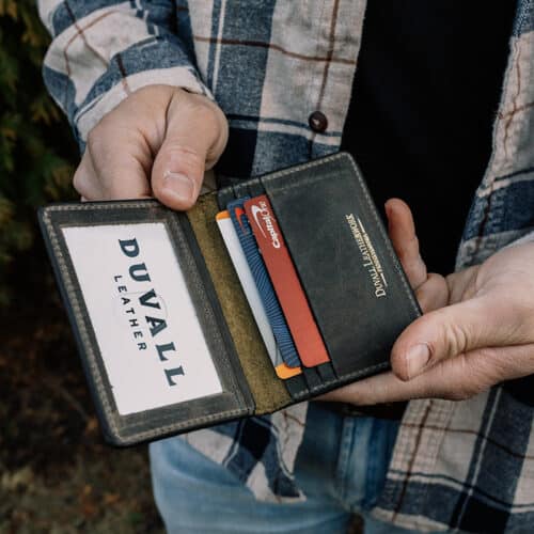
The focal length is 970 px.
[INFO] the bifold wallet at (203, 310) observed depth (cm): 45.8
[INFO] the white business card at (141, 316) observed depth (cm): 43.8
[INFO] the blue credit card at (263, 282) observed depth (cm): 46.5
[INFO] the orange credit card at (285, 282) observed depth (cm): 46.0
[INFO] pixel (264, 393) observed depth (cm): 45.4
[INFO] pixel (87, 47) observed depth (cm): 52.6
